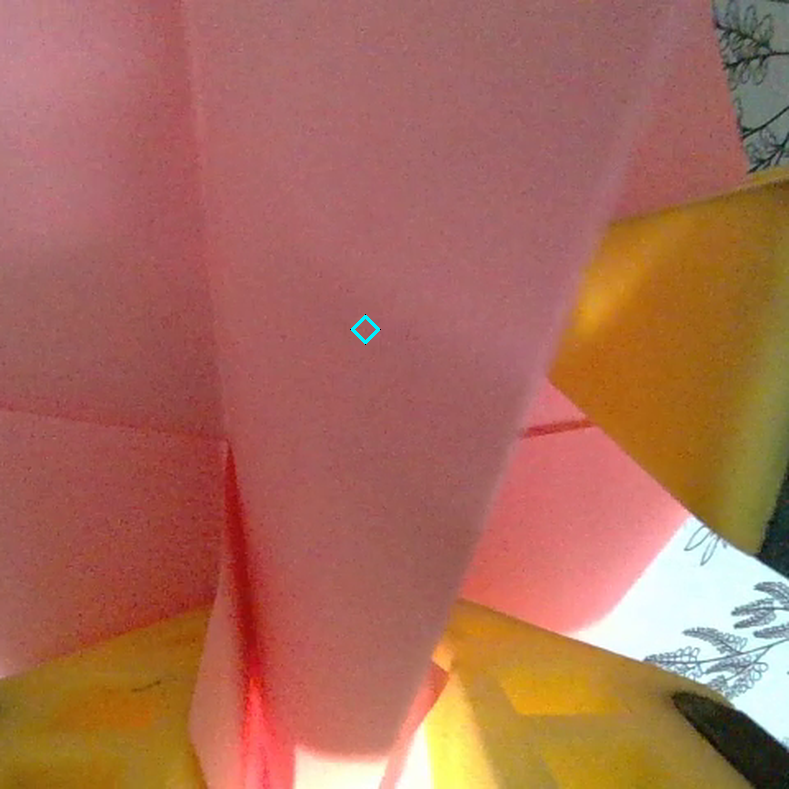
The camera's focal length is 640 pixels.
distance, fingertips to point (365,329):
1.7 inches.
